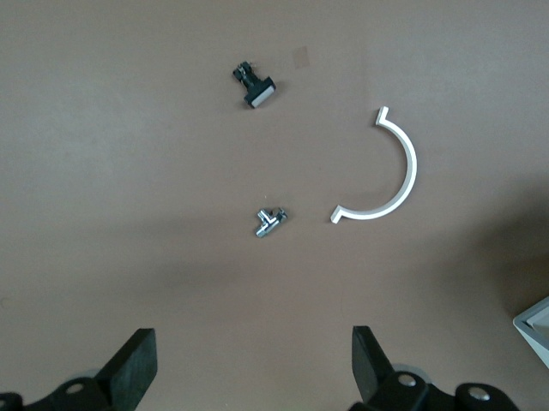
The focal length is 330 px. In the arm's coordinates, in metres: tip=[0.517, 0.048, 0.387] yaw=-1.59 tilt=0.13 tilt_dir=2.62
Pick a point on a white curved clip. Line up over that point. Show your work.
White curved clip: at (340, 211)
Where the gripper would land: (285, 199)
Offset right in the picture ≈ 0.087 m
Offset up in the picture ≈ -0.017 m
Picture right, in the arm's axes = (cos(yaw), sin(yaw)) = (cos(-1.59), sin(-1.59)) = (-0.019, -1.000)
Picture up, in the arm's axes = (-sin(yaw), cos(yaw)) = (1.000, -0.019)
Move = offset right · picture right + offset up · picture up = 0.087 · (-0.019, -1.000) + (-0.017) · (1.000, -0.019) = (-0.019, -0.087) m
Goal = tip + move = (0.517, 0.048) + (-0.019, -0.087) = (0.498, -0.039) m
Distance to move = √((-0.019)² + (-0.087)²) = 0.089 m
Lined up before moving (within 0.02 m)? 0.089 ≥ 0.02, so no
